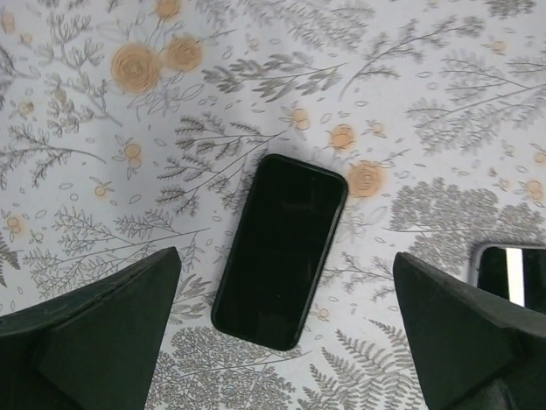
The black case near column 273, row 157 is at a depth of 29 centimeters.
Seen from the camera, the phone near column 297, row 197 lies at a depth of 30 centimeters.
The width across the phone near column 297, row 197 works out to 7 centimeters.
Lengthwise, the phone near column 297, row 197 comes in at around 15 centimeters.
